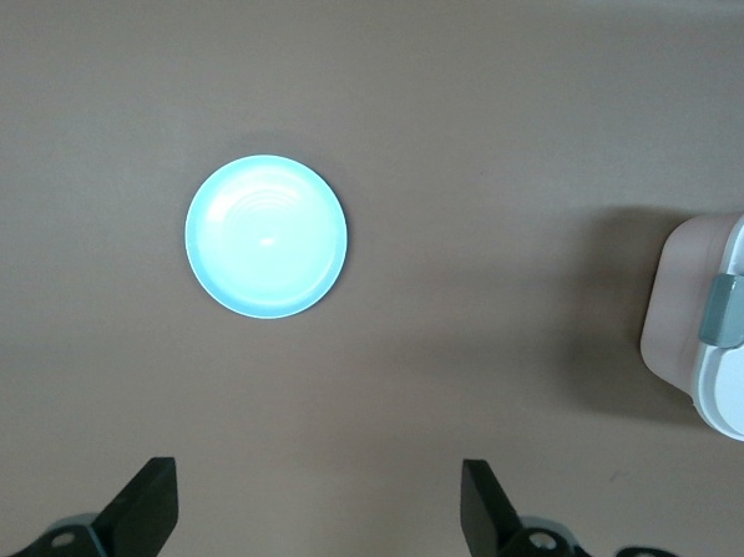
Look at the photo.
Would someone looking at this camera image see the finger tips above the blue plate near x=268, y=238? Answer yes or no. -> No.
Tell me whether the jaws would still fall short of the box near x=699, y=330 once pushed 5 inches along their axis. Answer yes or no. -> yes
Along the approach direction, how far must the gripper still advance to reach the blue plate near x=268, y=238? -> Around 41.2 centimeters forward.
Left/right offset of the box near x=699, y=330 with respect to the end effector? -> Just about 33.1 centimeters right.
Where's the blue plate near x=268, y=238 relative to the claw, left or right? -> From what I can see, left.
